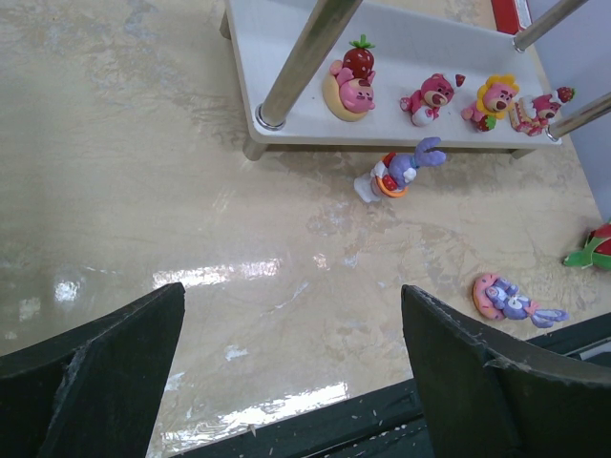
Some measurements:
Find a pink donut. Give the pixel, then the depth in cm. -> (506, 296), 47 cm
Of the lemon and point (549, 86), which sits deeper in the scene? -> not found
